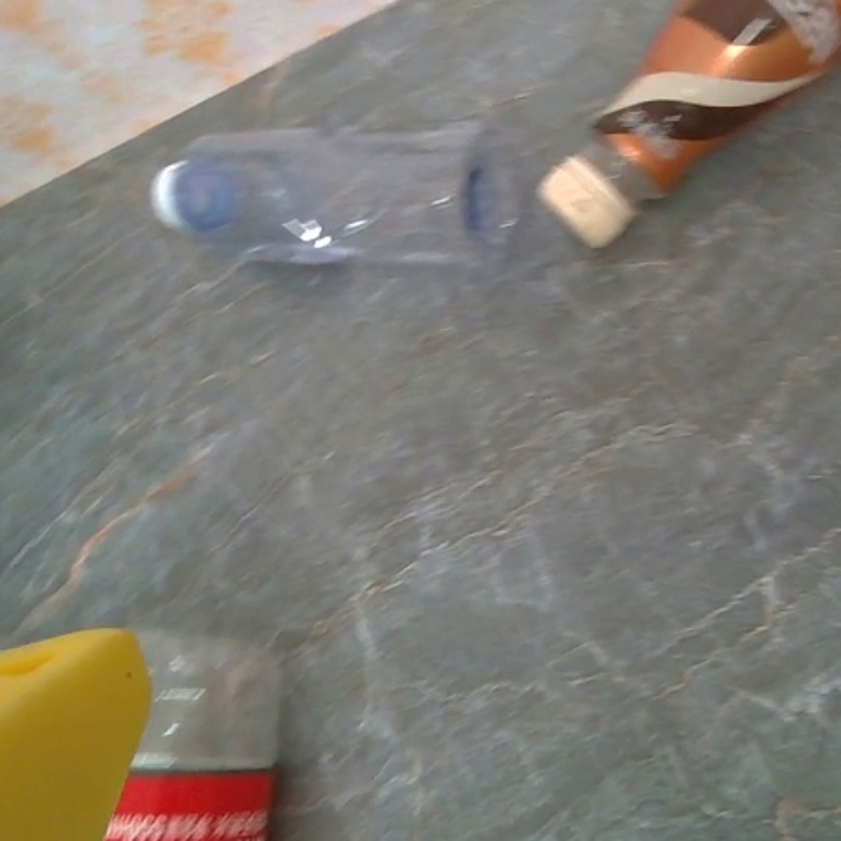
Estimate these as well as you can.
Prompt: A scanner reads this picture one horizontal line at a time, beginning with the bottom line. Which of the red-labelled bottle at pixel 197,751 or the brown bottle at pixel 761,44 does it reach first?
Response: the red-labelled bottle

Prompt: Would pushing the brown bottle at pixel 761,44 toward the gripper mean moving it leftward in the camera's view?
Response: yes

